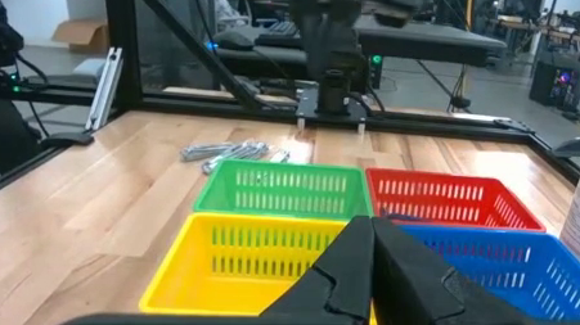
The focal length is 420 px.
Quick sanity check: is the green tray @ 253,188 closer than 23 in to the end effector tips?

yep

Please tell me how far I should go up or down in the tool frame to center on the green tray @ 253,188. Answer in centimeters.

down 12.8 cm

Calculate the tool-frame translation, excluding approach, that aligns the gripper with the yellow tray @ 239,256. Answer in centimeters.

left 9.1 cm, down 13.8 cm

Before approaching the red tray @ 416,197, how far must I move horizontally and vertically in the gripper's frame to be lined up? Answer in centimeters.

right 7.5 cm, down 14.2 cm

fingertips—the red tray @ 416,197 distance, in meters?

0.358 m

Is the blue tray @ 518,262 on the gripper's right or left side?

right

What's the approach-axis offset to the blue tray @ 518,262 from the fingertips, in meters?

0.209 m

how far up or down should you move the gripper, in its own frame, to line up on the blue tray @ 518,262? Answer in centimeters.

down 15.2 cm

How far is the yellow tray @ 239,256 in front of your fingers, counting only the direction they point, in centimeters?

19.7 cm

